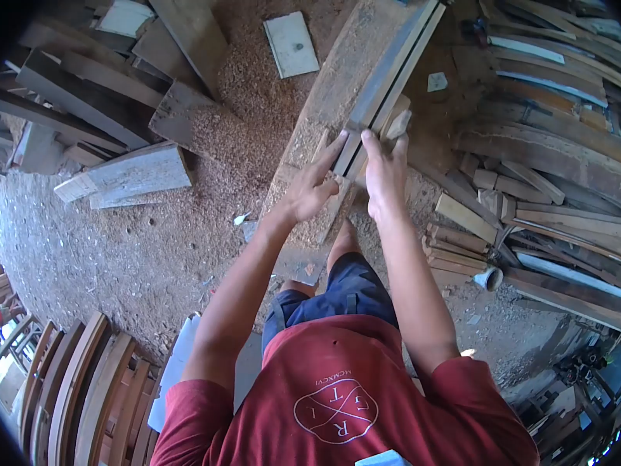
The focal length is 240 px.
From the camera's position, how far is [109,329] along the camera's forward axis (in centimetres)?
146.4

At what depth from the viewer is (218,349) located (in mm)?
295

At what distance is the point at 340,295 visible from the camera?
0.59 metres

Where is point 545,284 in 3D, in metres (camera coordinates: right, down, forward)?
(1.557, 0.323, 0.983)

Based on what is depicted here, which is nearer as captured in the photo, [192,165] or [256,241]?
[256,241]

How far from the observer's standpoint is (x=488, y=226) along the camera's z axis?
1.28 metres

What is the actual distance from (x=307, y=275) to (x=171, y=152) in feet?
2.69

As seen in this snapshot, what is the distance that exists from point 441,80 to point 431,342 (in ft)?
4.67

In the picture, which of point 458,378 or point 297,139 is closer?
point 458,378

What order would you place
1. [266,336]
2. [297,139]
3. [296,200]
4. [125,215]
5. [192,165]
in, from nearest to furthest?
[296,200], [297,139], [266,336], [192,165], [125,215]

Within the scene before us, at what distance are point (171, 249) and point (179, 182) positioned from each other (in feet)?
1.56

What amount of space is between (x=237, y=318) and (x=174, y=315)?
1453mm

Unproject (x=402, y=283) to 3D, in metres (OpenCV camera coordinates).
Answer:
(0.139, 0.076, 0.337)

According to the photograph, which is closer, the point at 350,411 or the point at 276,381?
the point at 350,411

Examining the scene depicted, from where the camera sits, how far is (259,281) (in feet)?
1.22

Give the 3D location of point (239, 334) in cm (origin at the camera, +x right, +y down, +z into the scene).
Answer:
(-11.3, 15.8, 34.1)

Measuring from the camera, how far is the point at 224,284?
0.36 m

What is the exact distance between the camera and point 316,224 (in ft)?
1.93

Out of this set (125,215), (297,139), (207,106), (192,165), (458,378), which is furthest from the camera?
(125,215)

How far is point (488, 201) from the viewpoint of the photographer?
1.15 metres

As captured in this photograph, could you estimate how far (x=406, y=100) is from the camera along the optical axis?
36.2cm

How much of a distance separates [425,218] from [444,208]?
0.13 metres

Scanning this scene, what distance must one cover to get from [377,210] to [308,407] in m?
0.28
